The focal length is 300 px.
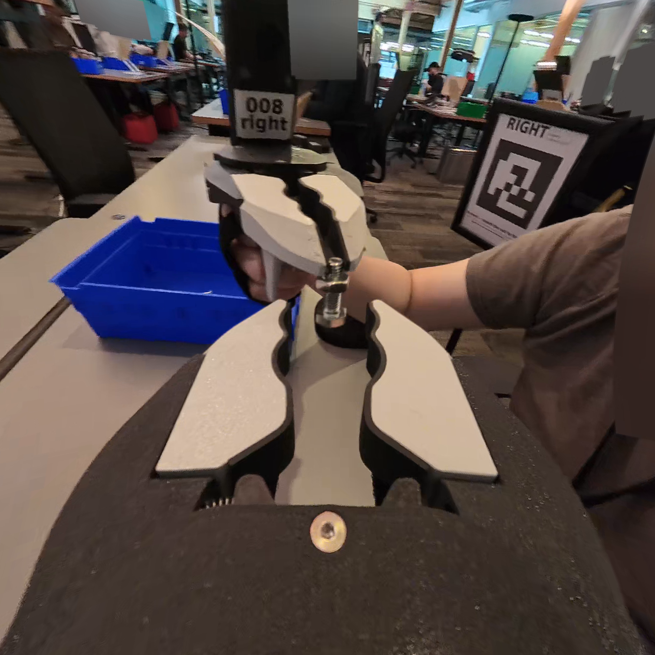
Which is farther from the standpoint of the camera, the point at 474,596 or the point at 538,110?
the point at 538,110

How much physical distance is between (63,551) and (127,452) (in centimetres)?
1.8

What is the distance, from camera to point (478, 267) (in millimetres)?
386

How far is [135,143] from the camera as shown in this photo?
398.5cm

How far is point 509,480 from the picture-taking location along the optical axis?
61 millimetres

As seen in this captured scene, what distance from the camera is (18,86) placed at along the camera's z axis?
3.087ft

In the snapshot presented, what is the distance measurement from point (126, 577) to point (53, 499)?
34.8 centimetres

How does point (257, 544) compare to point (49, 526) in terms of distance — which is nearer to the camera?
point (257, 544)

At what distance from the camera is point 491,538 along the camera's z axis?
0.162ft

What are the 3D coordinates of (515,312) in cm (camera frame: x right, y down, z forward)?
(23.3, -2.0, 36.4)

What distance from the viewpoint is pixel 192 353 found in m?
0.432

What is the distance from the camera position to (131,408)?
359 mm

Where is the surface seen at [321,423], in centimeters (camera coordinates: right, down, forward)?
(-0.7, 11.7, 36.9)

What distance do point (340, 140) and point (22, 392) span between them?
206.3 cm

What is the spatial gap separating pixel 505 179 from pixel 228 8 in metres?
0.720

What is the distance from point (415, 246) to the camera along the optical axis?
7.908 feet

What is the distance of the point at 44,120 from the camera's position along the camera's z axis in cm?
100.7

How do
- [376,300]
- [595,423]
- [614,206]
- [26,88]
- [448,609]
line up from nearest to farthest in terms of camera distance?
[448,609] < [376,300] < [595,423] < [26,88] < [614,206]

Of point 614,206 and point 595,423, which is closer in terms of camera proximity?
point 595,423

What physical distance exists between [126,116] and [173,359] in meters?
4.887

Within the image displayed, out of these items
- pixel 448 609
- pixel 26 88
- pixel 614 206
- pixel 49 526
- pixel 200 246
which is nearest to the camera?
pixel 448 609

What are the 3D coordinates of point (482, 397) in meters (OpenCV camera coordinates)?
(0.042, 0.019, 0.080)

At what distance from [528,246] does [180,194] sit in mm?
989
